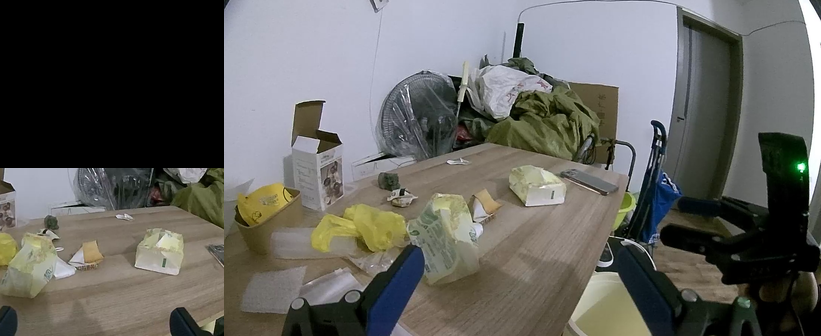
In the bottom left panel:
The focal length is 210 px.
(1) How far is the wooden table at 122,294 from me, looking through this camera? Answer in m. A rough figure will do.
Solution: 0.35 metres
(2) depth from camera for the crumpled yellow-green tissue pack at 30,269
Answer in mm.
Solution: 335 millimetres
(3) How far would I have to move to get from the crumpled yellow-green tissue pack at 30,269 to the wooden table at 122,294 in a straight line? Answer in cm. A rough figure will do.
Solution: 16 centimetres
